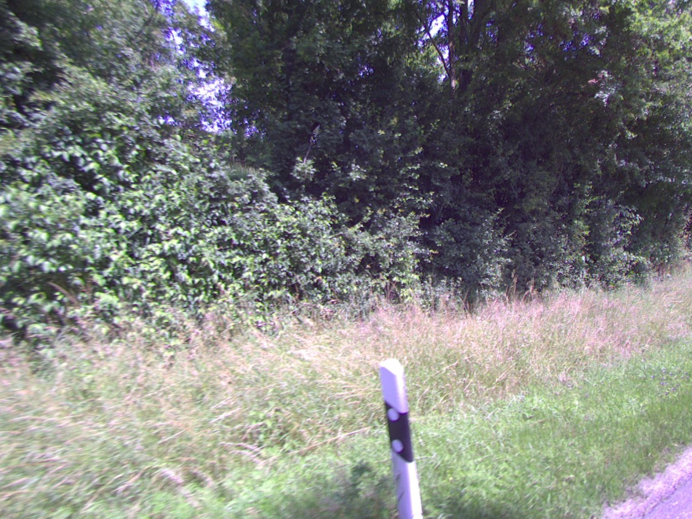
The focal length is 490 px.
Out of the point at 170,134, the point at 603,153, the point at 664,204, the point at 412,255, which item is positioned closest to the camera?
the point at 170,134

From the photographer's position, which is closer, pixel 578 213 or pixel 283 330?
pixel 283 330

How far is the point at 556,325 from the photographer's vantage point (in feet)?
25.9

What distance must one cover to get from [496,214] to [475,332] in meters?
4.01

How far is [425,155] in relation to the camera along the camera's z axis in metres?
9.37

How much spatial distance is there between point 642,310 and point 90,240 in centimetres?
1137

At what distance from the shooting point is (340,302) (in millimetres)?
7448

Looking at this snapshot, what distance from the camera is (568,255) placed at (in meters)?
11.7

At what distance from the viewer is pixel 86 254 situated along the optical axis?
522 centimetres

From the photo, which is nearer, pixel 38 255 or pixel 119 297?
pixel 38 255

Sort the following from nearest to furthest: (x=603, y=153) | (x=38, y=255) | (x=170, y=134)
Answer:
(x=38, y=255), (x=170, y=134), (x=603, y=153)

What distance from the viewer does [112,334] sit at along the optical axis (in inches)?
215

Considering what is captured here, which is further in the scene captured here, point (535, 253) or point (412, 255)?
point (535, 253)

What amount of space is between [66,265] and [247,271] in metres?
2.08

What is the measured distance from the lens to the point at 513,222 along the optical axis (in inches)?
444

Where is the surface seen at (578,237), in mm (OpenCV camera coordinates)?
(6149, -559, 12811)

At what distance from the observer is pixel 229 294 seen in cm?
579

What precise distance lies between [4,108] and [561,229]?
11.2 m

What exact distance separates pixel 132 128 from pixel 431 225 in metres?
5.63

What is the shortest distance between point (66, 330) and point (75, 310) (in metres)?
0.27

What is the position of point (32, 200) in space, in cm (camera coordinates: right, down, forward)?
(-283, -51, 460)

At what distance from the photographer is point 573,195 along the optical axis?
12.4 meters

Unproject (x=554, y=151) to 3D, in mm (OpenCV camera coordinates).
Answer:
(4889, -2437, 11416)
